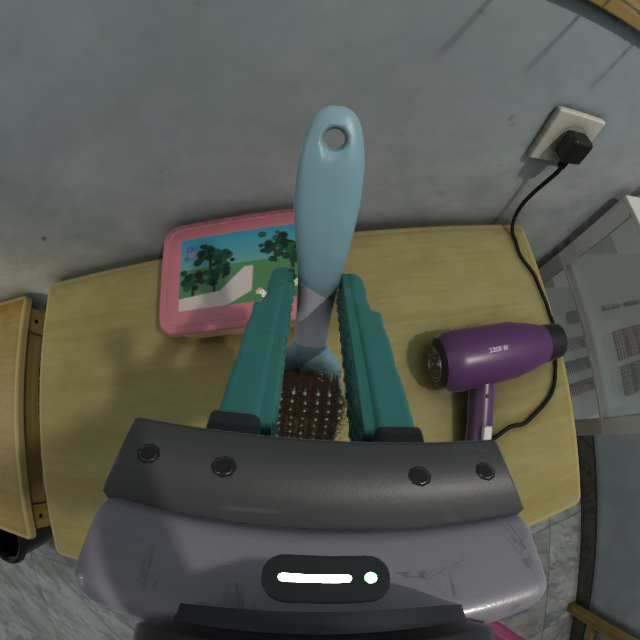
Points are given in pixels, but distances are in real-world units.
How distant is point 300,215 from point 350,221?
22 mm

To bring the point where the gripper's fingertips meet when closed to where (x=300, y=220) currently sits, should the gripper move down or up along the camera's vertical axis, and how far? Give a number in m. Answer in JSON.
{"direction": "up", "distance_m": 0.025}

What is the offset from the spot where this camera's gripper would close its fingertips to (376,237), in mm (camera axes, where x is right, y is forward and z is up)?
(80, 273, 96)

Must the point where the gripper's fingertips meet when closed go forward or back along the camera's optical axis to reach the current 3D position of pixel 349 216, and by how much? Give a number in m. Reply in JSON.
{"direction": "back", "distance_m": 0.031}

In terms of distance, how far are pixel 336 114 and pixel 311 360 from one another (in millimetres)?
125

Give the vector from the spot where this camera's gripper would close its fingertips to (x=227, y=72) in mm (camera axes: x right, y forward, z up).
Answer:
(-71, 33, 177)

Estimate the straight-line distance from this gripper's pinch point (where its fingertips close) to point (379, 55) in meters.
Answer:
0.201

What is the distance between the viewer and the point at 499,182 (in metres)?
0.368

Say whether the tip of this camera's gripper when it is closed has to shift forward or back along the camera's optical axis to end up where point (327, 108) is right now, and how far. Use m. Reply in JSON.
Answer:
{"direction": "back", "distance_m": 0.052}

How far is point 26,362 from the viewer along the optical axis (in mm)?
442

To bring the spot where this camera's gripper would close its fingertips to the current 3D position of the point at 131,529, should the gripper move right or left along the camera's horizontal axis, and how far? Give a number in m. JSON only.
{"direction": "left", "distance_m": 0.028}

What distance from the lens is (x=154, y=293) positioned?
0.419 meters

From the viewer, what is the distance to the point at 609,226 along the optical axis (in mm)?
406

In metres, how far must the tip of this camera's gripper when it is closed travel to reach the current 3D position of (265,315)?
0.053

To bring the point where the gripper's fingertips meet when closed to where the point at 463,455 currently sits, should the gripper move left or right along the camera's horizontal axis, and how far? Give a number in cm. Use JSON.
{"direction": "right", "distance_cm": 3.2}

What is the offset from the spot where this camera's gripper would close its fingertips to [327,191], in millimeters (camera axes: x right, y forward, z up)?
(5, -38, 36)

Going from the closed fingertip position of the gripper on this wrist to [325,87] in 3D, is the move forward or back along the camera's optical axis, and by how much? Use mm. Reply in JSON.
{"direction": "forward", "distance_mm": 62}

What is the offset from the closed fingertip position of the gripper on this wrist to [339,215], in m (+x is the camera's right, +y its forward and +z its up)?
(0.010, -0.032, 0.027)

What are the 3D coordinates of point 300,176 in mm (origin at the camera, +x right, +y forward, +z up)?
(-8, 128, 60)
